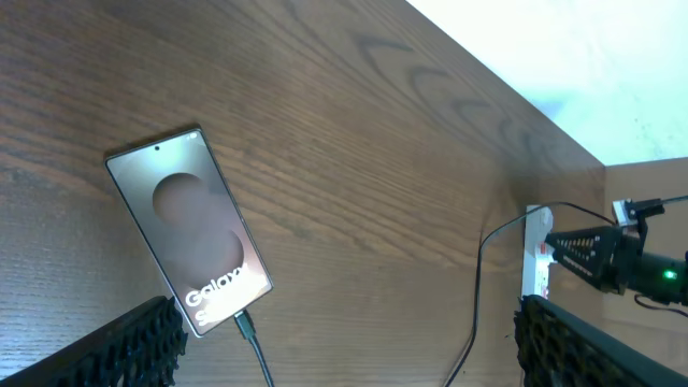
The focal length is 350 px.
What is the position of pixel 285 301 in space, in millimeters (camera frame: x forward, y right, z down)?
(352, -62, 109)

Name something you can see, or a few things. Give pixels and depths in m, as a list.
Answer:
- pale wall (559, 54): 0.560 m
- brown-grey slab (188, 230): 0.292 m

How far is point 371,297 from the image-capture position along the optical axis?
422 mm

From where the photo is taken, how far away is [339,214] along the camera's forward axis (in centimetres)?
39.9

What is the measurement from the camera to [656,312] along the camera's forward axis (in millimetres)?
823

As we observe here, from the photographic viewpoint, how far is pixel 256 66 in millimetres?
347

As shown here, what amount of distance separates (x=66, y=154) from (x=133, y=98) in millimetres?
65

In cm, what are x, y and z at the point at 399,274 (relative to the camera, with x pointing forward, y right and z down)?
(45.2, 6.8, 10.4)

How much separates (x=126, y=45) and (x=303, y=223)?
0.220 m

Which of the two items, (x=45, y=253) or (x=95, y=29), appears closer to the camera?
(x=45, y=253)

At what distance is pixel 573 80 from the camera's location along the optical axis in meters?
0.621

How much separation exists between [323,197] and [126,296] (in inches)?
7.93

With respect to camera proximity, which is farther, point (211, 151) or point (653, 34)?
point (653, 34)

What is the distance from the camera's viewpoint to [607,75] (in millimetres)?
598

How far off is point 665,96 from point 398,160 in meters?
0.556

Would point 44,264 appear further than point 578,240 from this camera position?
No

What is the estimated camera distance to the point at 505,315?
60.5 cm

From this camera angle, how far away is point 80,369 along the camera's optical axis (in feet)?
0.213
